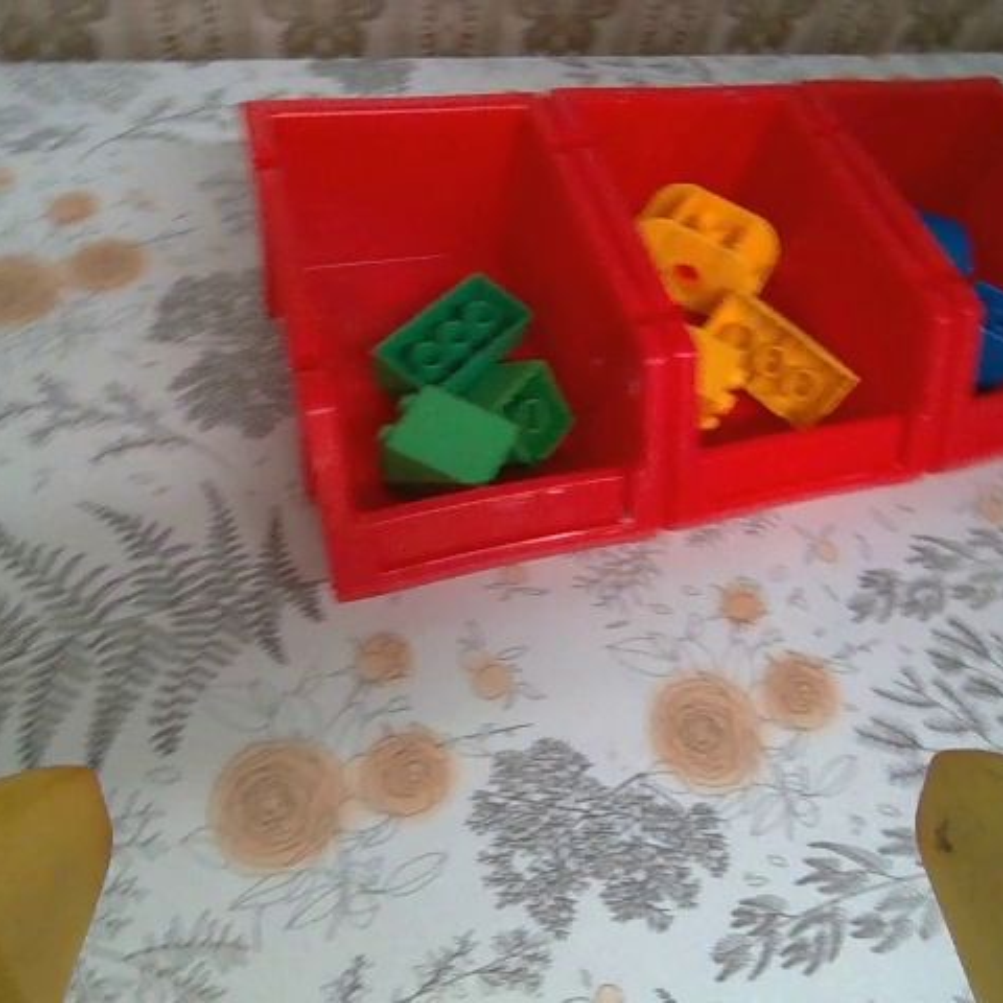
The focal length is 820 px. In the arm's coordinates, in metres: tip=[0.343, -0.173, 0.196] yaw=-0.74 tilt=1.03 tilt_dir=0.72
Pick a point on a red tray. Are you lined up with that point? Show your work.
Red tray: at (951, 147)
Where the gripper would land, going straight down: (406, 938)
Error right in the image ≈ 0.251 m
Error up in the image ≈ 0.345 m
Image right, in the arm's axes = (cos(yaw), sin(yaw)) = (cos(-0.74), sin(-0.74)) = (0.738, -0.674)
Image up, in the arm's axes = (-sin(yaw), cos(yaw)) = (0.674, 0.738)
Move = error right × image right + error up × image up = 0.251 × (0.738, -0.674) + 0.345 × (0.674, 0.738) = (0.418, 0.085) m
Goal = tip + move = (0.343, -0.173) + (0.418, 0.085) = (0.761, -0.088) m
Distance to move = √(0.418² + 0.085²) = 0.427 m
Lined up (within 0.02 m)? 0.427 ≥ 0.02, so no
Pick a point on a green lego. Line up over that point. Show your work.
Green lego: at (473, 324)
Where the gripper would land, going straight down: (406, 938)
Error right in the image ≈ 0.014 m
Error up in the image ≈ 0.220 m
Image right, in the arm's axes = (cos(yaw), sin(yaw)) = (cos(-0.74), sin(-0.74)) = (0.738, -0.674)
Image up, in the arm's axes = (-sin(yaw), cos(yaw)) = (0.674, 0.738)
Move = error right × image right + error up × image up = 0.014 × (0.738, -0.674) + 0.220 × (0.674, 0.738) = (0.159, 0.153) m
Goal = tip + move = (0.343, -0.173) + (0.159, 0.153) = (0.502, -0.020) m
Distance to move = √(0.159² + 0.153²) = 0.221 m
Lined up before the move (within 0.02 m)? 0.221 ≥ 0.02, so no
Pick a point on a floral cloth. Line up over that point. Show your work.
Floral cloth: at (602, 774)
Where the gripper would land, going straight down: (406, 938)
Error right in the image ≈ 0.064 m
Error up in the image ≈ 0.050 m
Image right, in the arm's axes = (cos(yaw), sin(yaw)) = (cos(-0.74), sin(-0.74)) = (0.738, -0.674)
Image up, in the arm's axes = (-sin(yaw), cos(yaw)) = (0.674, 0.738)
Move = error right × image right + error up × image up = 0.064 × (0.738, -0.674) + 0.050 × (0.674, 0.738) = (0.081, -0.006) m
Goal = tip + move = (0.343, -0.173) + (0.081, -0.006) = (0.424, -0.179) m
Distance to move = √(0.081² + (-0.006)²) = 0.081 m
Lined up before the move (within 0.02 m)? 0.081 ≥ 0.02, so no
